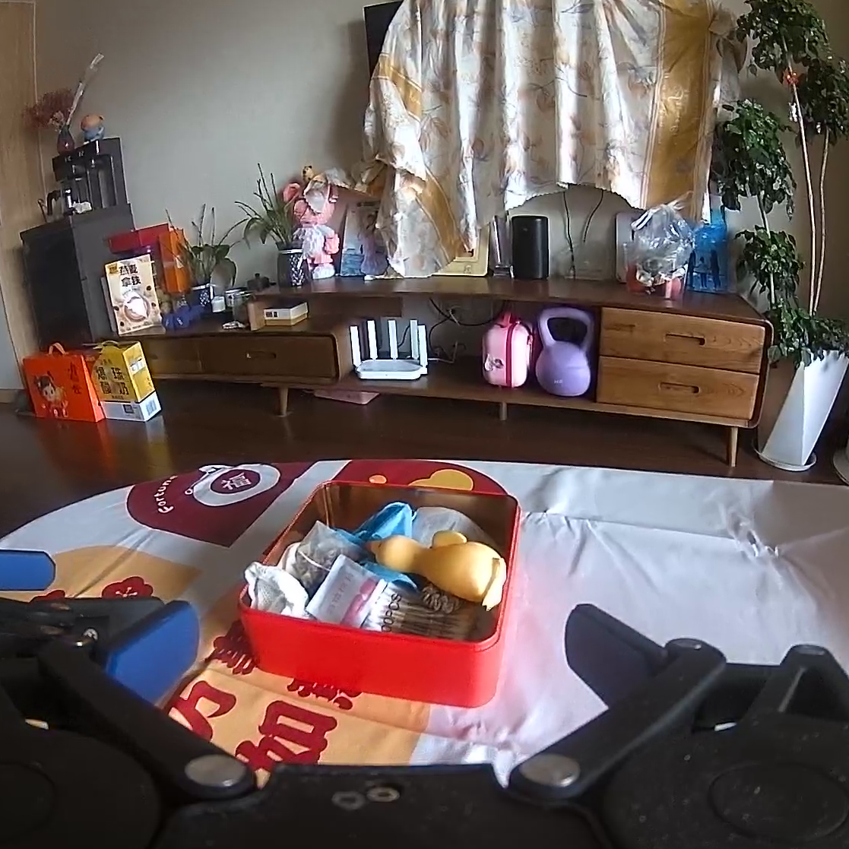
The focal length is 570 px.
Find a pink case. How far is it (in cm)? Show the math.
Location: (508, 353)
Endpoints: (504, 387), (511, 312)
Apparent size = √((511 - 504)² + (387 - 312)²) = 75 px
Actual size ≈ 23.6 cm
Depth = focal length × actual size / apparent size = 570 × 23.6 / 75 = 179.4 cm
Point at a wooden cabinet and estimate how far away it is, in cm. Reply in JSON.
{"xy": [679, 353], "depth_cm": 144.1}
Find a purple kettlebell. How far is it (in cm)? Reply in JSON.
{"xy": [565, 361], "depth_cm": 160.6}
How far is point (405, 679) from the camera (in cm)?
35.8
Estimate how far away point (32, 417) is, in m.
2.42
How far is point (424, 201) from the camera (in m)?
1.73
